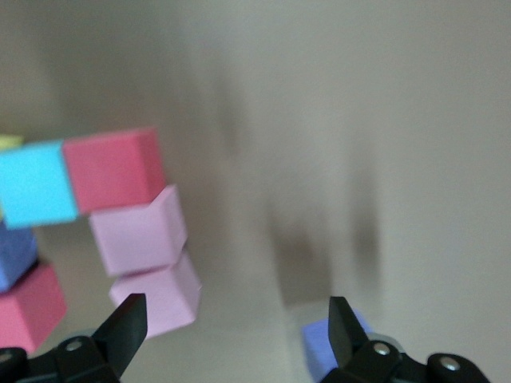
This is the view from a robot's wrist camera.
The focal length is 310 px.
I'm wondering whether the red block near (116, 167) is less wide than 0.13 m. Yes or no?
Yes

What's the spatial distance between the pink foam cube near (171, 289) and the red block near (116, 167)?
About 0.119 m, straight-line.

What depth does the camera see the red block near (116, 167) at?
I'd say 0.250 m.

